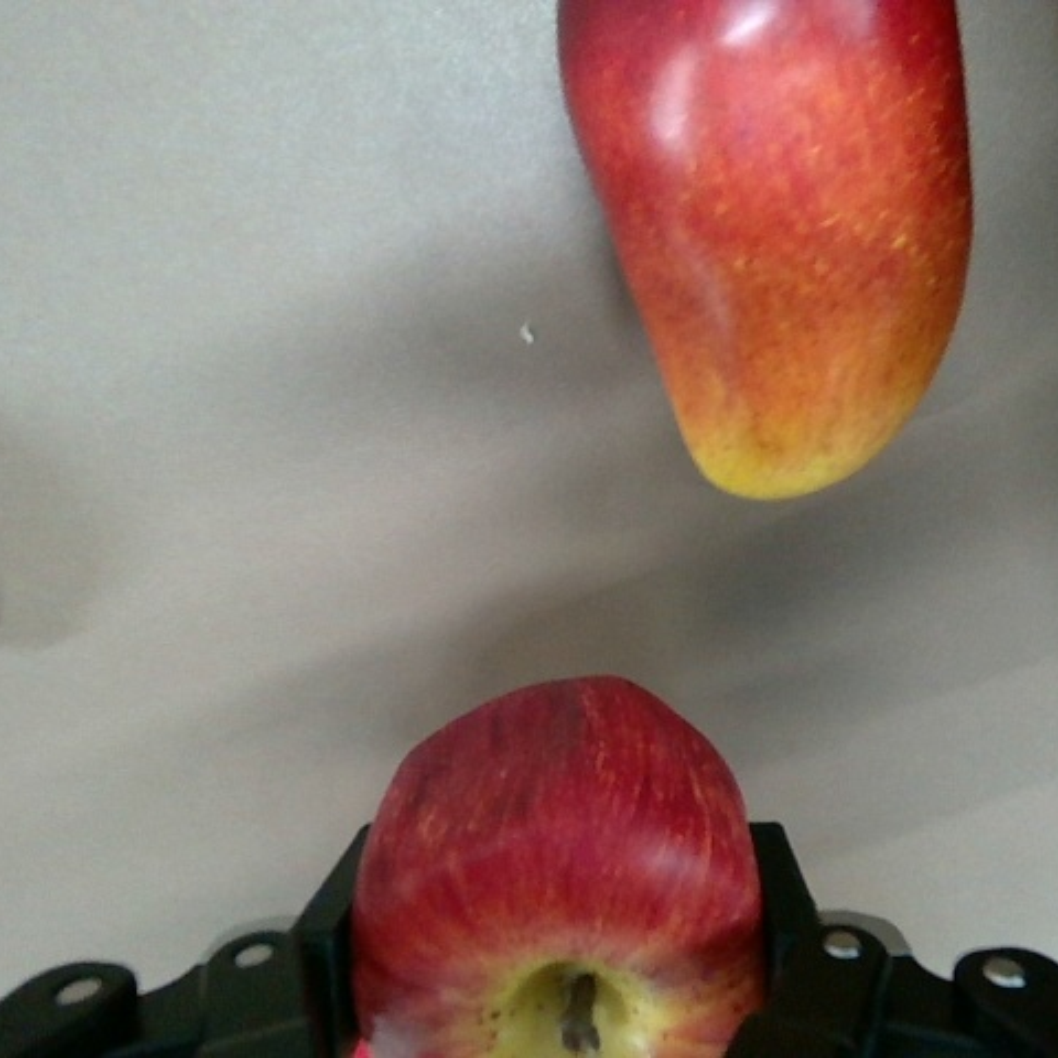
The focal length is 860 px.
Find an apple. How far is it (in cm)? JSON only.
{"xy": [556, 898], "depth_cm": 11.3}
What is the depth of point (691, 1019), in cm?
11.9
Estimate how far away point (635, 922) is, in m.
0.114
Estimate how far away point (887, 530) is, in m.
0.211
